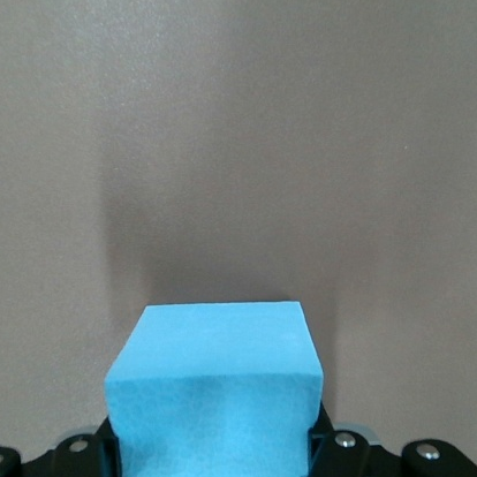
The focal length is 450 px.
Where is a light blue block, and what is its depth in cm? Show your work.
Location: (214, 385)
Edge pixels: (107, 406), (318, 406)
Apparent span = 318 − 107 = 211 px
Actual span ≈ 5.7 cm
Depth = focal length × actual span / apparent span = 450 × 5.7 / 211 = 12.2 cm
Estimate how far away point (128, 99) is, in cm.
16.2
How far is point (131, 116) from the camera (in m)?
0.163
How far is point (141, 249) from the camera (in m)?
0.171
